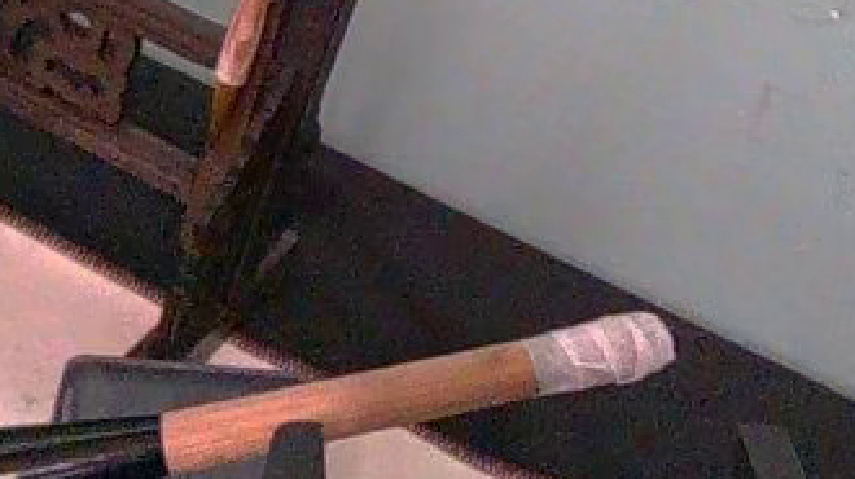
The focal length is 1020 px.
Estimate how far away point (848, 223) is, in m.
0.44
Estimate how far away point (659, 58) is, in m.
0.43
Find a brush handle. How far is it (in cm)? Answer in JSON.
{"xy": [612, 350], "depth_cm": 23.0}
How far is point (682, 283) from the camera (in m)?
0.47
